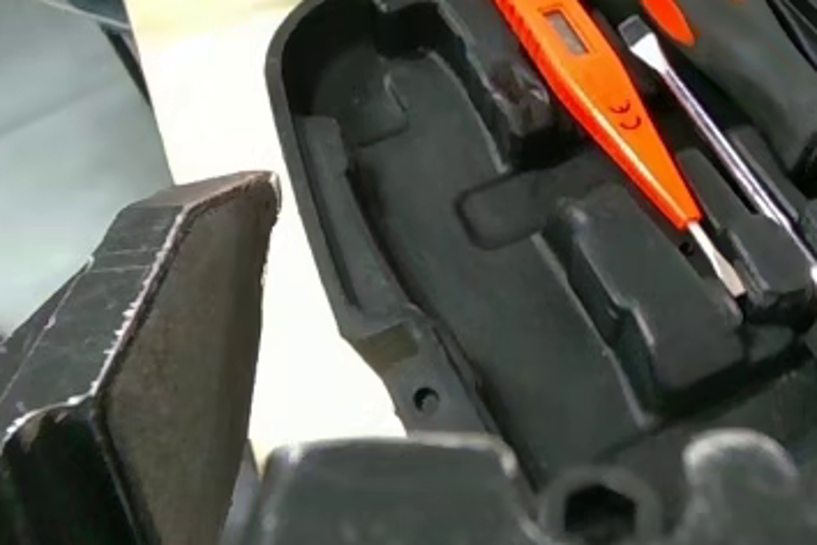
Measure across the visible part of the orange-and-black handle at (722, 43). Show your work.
Actual size ≈ 2.3 cm
Edges: (697, 66), (767, 6)
Size in the image = √((767 - 697)² + (66 - 6)²) = 92 px
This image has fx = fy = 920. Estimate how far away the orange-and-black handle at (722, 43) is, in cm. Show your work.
Depth = focal length × actual size / size in the image = 920 × 2.3 / 92 = 23.0 cm
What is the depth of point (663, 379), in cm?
18.9
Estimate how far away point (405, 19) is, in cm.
25.5
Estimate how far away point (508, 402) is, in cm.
20.1
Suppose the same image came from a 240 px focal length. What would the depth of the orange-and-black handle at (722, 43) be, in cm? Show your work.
Depth = focal length × actual size / size in the image = 240 × 2.3 / 92 = 6.0 cm
